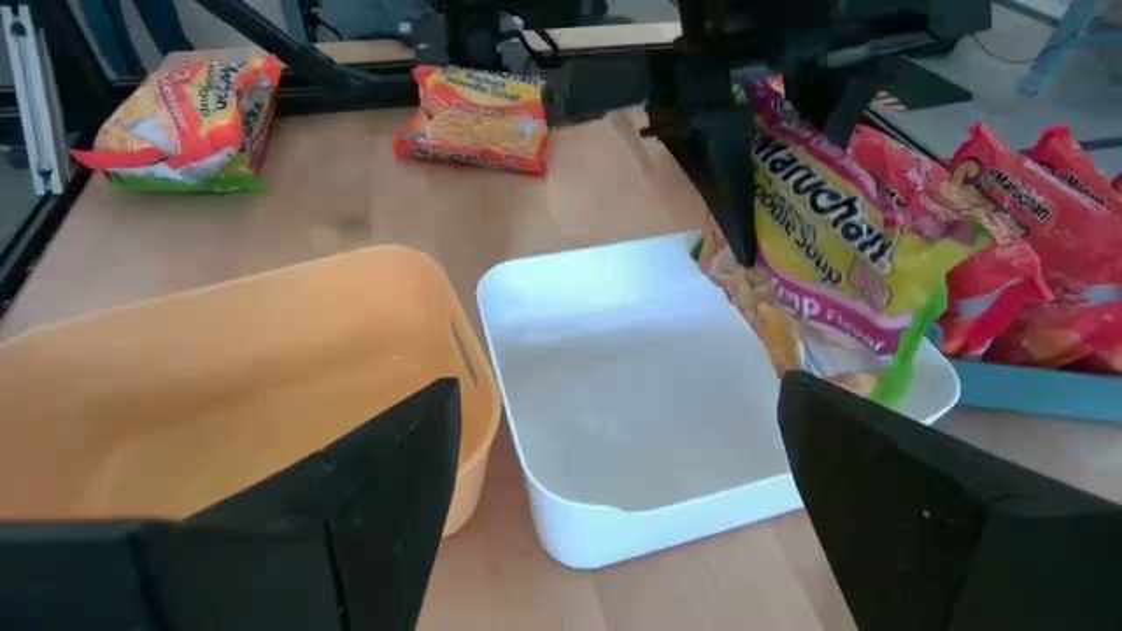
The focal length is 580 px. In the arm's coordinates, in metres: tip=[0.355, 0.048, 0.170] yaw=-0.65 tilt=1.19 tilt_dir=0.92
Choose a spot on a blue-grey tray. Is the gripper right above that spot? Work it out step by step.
Blue-grey tray: at (1035, 381)
Where the gripper would land: below the image
Error right in the image ≈ 0.244 m
Error up in the image ≈ 0.134 m
Image right, in the arm's axes = (cos(yaw), sin(yaw)) = (cos(-0.65), sin(-0.65)) = (0.796, -0.605)
Image up, in the arm's axes = (-sin(yaw), cos(yaw)) = (0.605, 0.796)
Move = error right * image right + error up * image up = 0.244 * (0.796, -0.605) + 0.134 * (0.605, 0.796) = (0.275, -0.041) m
Goal = tip + move = (0.355, 0.048) + (0.275, -0.041) = (0.630, 0.007) m
Length of the move = sqrt(0.275^2 + (-0.041)^2) = 0.278 m
Lined up (within 0.02 m)? 0.278 >= 0.02, so no
